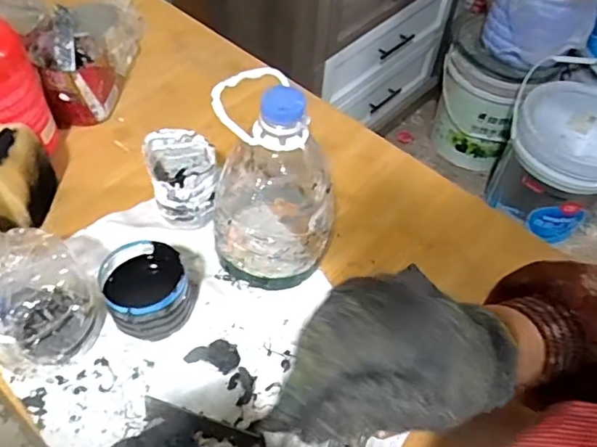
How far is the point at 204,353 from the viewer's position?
43.8cm

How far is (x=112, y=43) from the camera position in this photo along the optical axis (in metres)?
0.601

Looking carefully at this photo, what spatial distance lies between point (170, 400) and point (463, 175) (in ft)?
5.003

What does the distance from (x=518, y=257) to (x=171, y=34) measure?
1.645ft

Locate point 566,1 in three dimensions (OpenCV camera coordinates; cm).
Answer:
(65.7, -54.3, 133.1)

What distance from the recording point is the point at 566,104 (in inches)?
56.72

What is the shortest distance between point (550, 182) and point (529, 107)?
0.694 feet

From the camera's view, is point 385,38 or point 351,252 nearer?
point 351,252

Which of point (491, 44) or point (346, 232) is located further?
point (491, 44)

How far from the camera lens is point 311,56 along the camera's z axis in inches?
54.11

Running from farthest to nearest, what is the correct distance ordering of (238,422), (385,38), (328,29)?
(385,38) → (328,29) → (238,422)

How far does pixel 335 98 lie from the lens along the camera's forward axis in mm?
1518

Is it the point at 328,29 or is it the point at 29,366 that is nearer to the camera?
the point at 29,366

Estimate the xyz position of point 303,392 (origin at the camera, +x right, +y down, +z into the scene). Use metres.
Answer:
(0.002, 0.074, 0.237)

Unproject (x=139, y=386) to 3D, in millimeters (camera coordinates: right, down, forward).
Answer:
(-123, 126, 419)

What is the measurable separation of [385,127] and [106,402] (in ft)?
4.934

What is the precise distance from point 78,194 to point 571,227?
135.1cm

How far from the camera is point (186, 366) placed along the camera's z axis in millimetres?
431

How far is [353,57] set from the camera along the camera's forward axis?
141.8 centimetres

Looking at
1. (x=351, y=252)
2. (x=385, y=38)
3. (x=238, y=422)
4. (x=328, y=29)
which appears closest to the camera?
(x=238, y=422)

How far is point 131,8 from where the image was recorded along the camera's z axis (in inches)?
27.67

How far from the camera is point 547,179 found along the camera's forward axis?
135.2 cm

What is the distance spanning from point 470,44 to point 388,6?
0.347 metres
